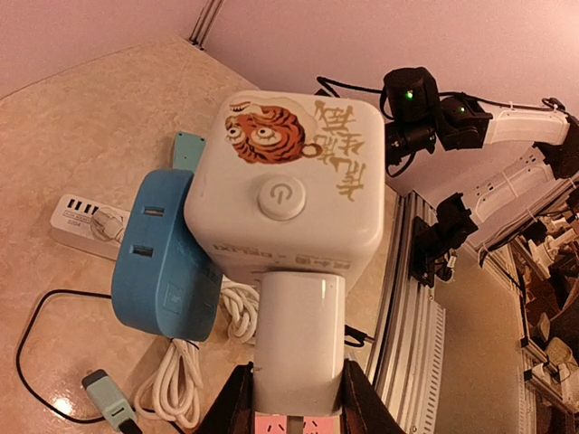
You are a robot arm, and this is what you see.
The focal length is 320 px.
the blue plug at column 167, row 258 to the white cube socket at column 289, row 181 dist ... 4 cm
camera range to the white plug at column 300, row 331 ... 9 cm
